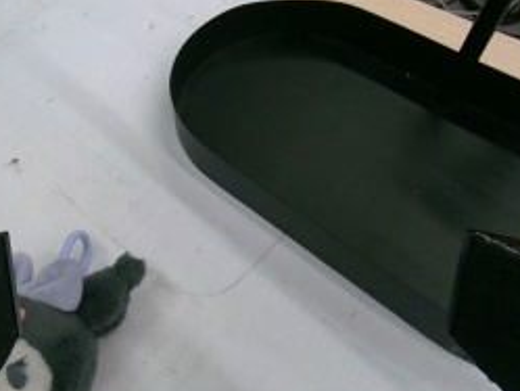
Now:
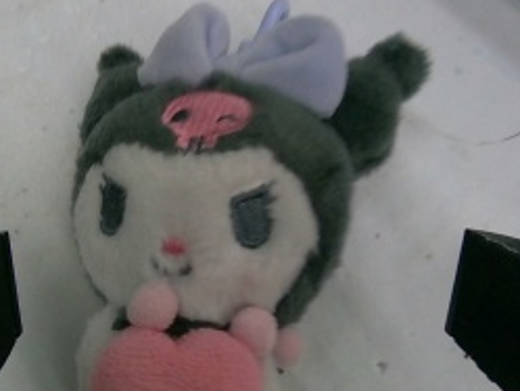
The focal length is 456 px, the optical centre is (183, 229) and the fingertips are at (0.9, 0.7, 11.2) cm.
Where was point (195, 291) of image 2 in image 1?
out of view
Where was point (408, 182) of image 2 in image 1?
[164, 326]
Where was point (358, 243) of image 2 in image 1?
[133, 368]
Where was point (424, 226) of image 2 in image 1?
[173, 353]
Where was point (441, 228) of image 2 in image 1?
[183, 353]
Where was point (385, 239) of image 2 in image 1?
[149, 363]
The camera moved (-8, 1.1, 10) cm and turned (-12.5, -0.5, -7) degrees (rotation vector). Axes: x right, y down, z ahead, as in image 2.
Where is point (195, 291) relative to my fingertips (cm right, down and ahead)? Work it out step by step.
Same point in image 1: out of view, so can't triangulate
Depth by eye ~ 8.4 cm
Right of the camera = (x - centre x) * depth / focal length = (195 - 183) * 8.4 / 456 = 0.2 cm
Down from the camera = (y - centre y) * depth / focal length = (291 - 229) * 8.4 / 456 = 1.1 cm
Offset = (right, down, depth) - fingertips = (0.2, 1.1, 8.4) - (0.9, 0.7, 11.2) = (-0.7, 0.4, -2.8) cm
Is that point where the fingertips would close? maybe
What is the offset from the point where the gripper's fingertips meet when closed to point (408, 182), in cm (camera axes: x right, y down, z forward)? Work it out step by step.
Same point in image 1: (164, 326)
Lens distortion: small
Corrected for the turn = (164, 326) rotated by (12.5, 0.5, 7) degrees = (163, 223)
Disparity in x = 163 - 408 = -245 px
Pixels from centre = 163 - 183 = -20 px
Depth = (focal length * move right - pixels from centre * move ahead) / disparity = (456 * (-8) - (-20) * 10) / (-245) = (-3648 - (-200)) / (-245) = -3448 / (-245) = 14.1 cm
Right of the camera = (x - centre x) * depth / focal length = (408 - 183) * 14.1 / 456 = 7.0 cm
Down from the camera = (y - centre y) * depth / focal length = (182 - 229) * 14.1 / 456 = -1.5 cm
Offset = (right, down, depth) - fingertips = (7.0, -1.5, 14.1) - (0.9, 0.7, 11.2) = (6.1, -2.2, 2.9) cm
Is that point where the fingertips would close? no
